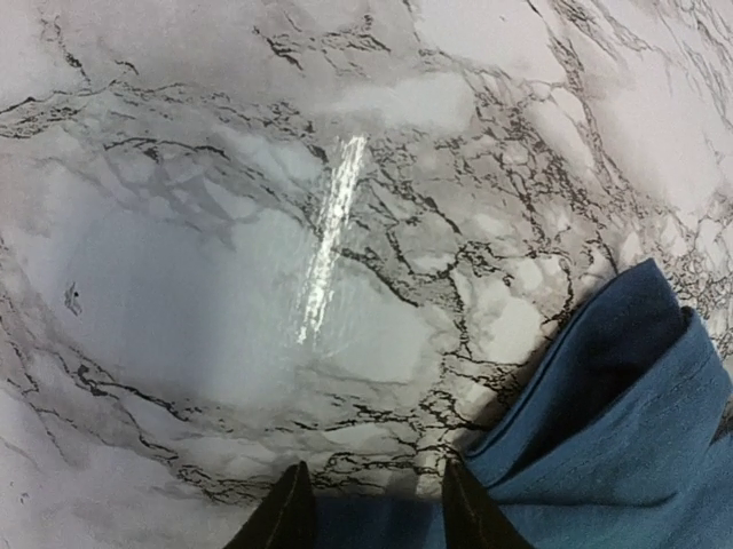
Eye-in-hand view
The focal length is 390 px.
[request] Whether the navy cloth near (607, 456) is to the gripper's right. (Y/N)
[reply] Y
